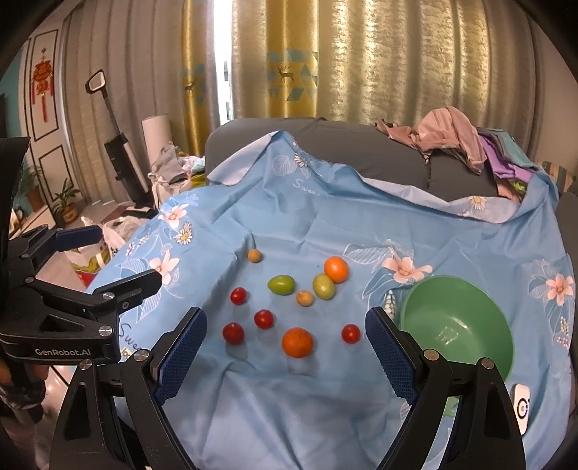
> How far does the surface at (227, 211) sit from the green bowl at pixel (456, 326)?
About 0.57 metres apart.
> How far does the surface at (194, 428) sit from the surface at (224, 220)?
About 0.42 metres apart.
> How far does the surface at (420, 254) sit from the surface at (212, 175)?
About 0.68 metres apart.
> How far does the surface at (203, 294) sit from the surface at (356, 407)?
About 0.28 metres apart.
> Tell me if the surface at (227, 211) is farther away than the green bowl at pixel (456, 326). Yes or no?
Yes
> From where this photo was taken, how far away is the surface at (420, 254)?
About 0.43 metres from the camera.
